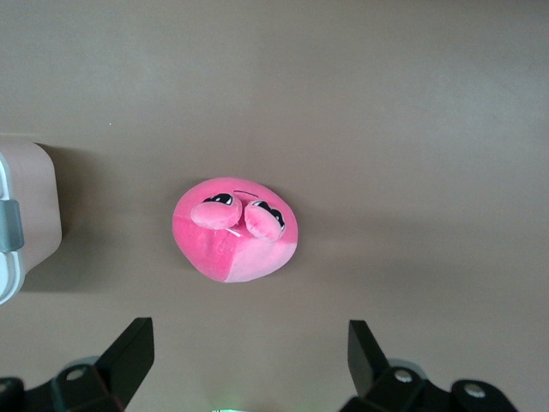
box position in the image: column 21, row 227
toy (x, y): column 236, row 240
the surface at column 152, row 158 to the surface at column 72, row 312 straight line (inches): 12.9
